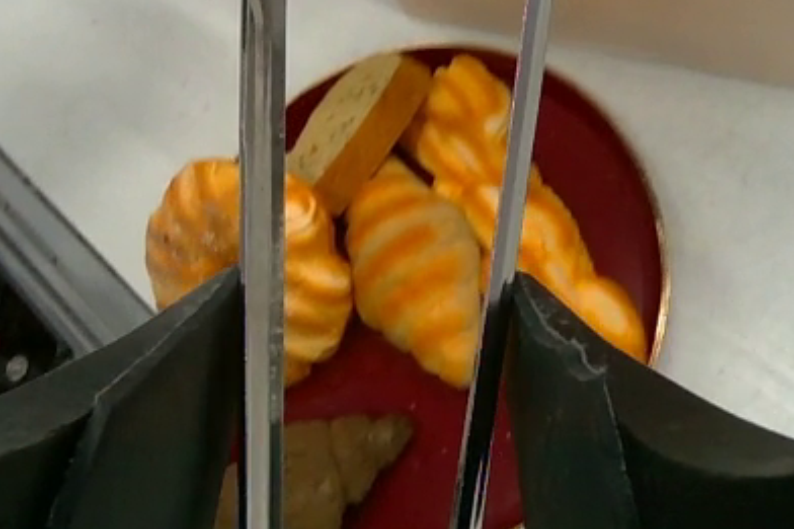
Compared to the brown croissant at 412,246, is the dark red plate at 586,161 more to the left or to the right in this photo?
Right
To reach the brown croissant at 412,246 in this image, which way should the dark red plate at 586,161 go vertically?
Down
